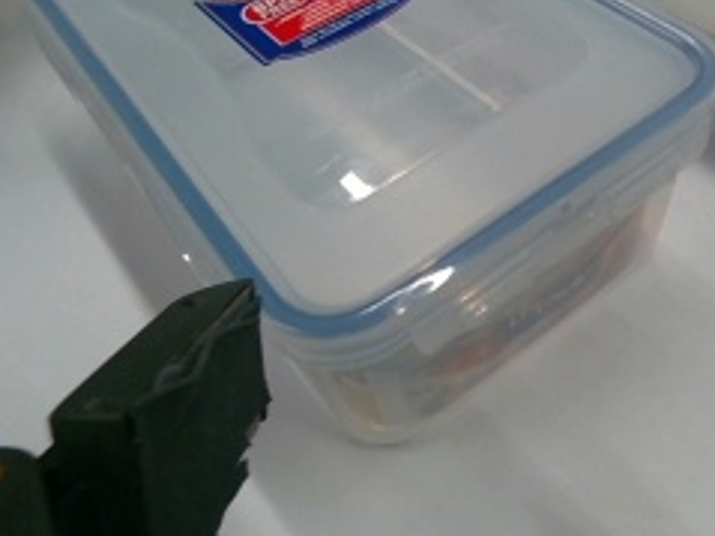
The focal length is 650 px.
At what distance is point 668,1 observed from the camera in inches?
9.42

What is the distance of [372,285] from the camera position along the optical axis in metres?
0.129

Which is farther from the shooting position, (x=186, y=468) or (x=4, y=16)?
(x=4, y=16)

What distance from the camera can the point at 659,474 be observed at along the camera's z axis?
15.2 centimetres

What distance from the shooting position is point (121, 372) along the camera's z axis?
76 millimetres

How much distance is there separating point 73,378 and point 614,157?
0.169 metres

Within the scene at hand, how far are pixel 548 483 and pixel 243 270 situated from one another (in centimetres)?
9.1

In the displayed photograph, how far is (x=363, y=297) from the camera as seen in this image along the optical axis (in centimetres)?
12.8

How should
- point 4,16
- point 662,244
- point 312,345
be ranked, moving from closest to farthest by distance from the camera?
point 312,345 → point 662,244 → point 4,16

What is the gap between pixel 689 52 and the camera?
14.8 centimetres

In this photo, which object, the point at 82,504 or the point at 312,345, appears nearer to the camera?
the point at 82,504

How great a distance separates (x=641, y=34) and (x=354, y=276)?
3.78 inches

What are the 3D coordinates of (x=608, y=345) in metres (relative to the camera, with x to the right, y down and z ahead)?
(0.071, 0.022, 0.176)

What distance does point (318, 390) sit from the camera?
0.177 metres

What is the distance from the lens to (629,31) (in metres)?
0.156

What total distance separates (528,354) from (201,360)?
121 millimetres

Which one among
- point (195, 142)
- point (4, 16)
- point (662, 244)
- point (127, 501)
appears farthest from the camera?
point (4, 16)

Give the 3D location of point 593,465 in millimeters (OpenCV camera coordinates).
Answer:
(60, 50, 157)

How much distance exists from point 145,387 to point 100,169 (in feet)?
0.694

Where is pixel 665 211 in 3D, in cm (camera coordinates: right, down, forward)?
(10.0, -1.9, 19.8)

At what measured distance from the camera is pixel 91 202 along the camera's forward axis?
0.834ft

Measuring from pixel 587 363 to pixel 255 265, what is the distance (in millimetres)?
96

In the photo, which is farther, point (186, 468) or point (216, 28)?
point (216, 28)
